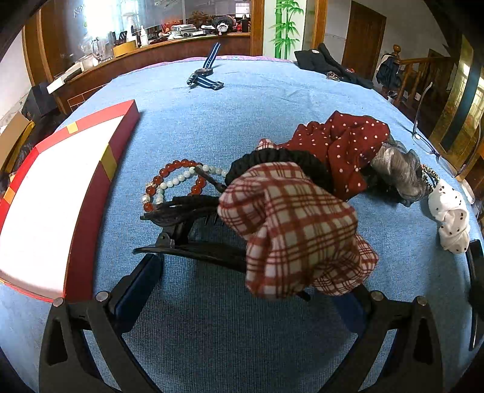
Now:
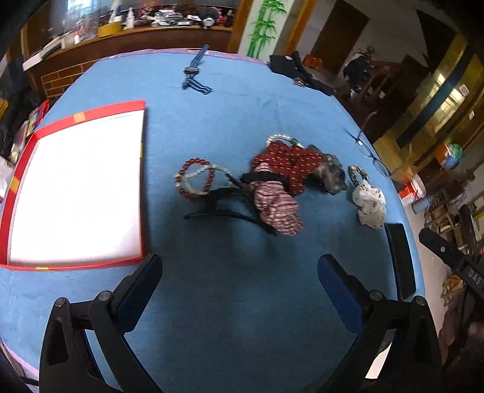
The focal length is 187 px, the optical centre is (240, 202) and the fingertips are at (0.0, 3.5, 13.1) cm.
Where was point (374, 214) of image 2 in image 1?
[461, 232]
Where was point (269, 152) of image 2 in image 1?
[296, 135]
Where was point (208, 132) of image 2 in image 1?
[212, 128]
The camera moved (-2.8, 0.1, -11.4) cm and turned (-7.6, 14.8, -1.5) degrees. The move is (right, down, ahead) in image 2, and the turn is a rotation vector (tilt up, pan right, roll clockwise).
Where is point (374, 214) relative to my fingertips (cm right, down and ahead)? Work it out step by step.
Same point in image 1: (461, 232)
Lens distortion: too large to triangulate
Depth ~ 25.4 cm
Right of the camera ~ 22.4 cm
Down from the camera ~ 2.1 cm
Offset = (right, down, depth) - fingertips = (22.4, 2.1, 25.4) - (0.0, 3.5, 13.1) = (22.4, -1.4, 12.3) cm
Would the fingertips close on that exact spot? no
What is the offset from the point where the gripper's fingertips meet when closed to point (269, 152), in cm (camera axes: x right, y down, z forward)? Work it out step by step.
Same point in image 1: (296, 135)
Lens distortion: small
Without the rotation = (296, 135) rotated by (7.6, -14.8, 1.5) degrees = (250, 110)
Shift in y = 110 - 152 = -42 px
Pixels from centre = 110 - 202 = -92 px
Depth = (focal length * move down - pixels from centre * move ahead) / shift = (187 * 0.1 - (-92) * (-11.4)) / (-42) = (18.7 - 1048.8) / (-42) = -1030.1 / (-42) = 24.5 cm
Right of the camera ~ 4.0 cm
Down from the camera ~ -6.8 cm
Offset = (right, down, depth) - fingertips = (4.0, -6.8, 24.5) - (0.0, 3.5, 13.1) = (4.0, -10.3, 11.4) cm
Would the fingertips close on that exact spot? no
